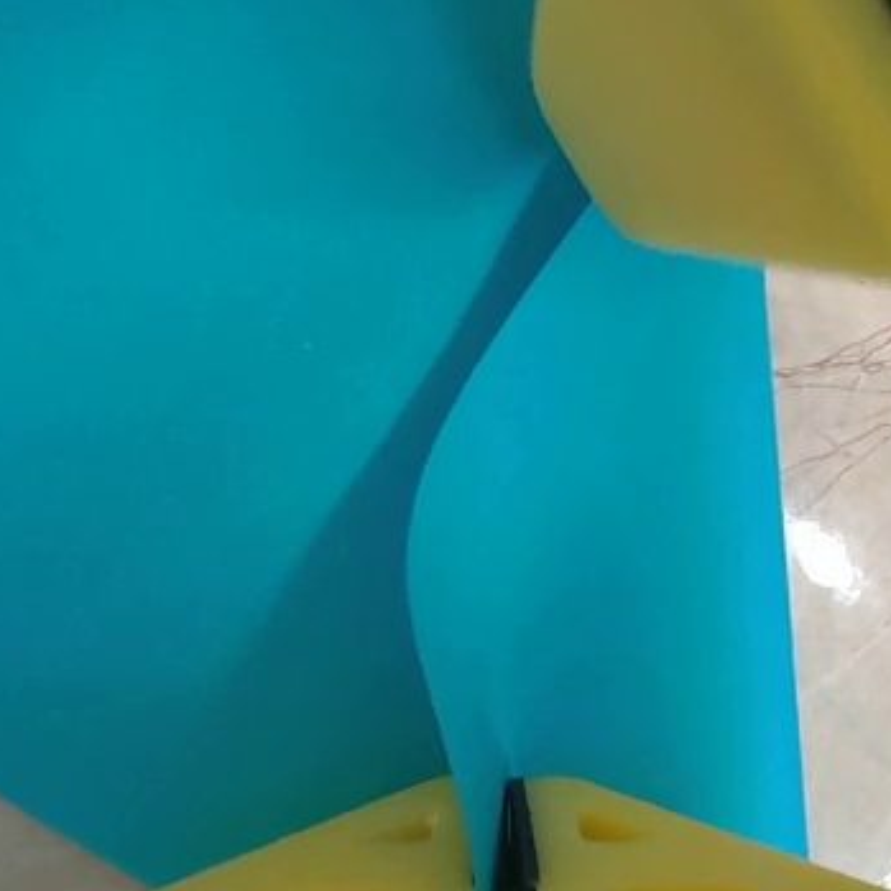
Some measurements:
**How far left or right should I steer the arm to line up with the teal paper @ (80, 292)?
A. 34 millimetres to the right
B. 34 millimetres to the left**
B

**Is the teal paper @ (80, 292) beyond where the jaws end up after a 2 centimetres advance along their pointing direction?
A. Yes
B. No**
B

